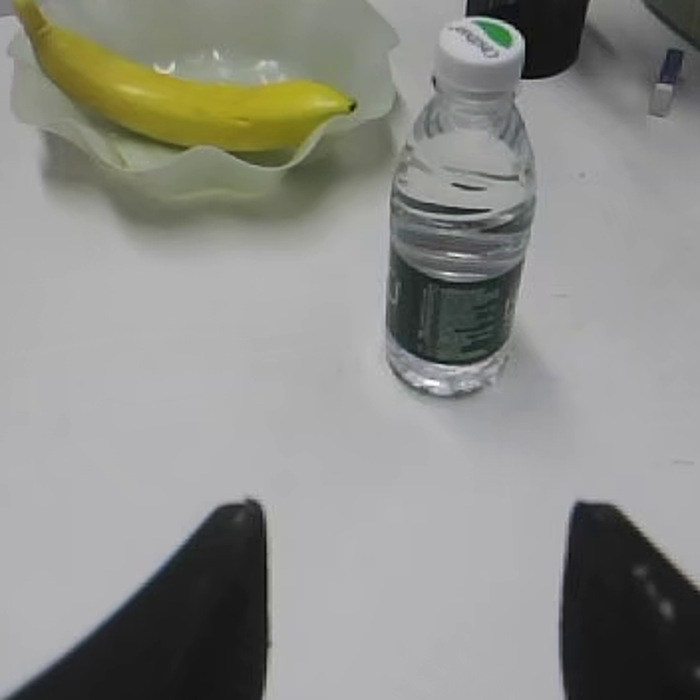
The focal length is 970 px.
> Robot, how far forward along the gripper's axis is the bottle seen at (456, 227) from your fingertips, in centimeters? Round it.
About 26cm, forward only.
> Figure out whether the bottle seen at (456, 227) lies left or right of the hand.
From what I can see, right.
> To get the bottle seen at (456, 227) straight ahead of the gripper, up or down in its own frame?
Go down.
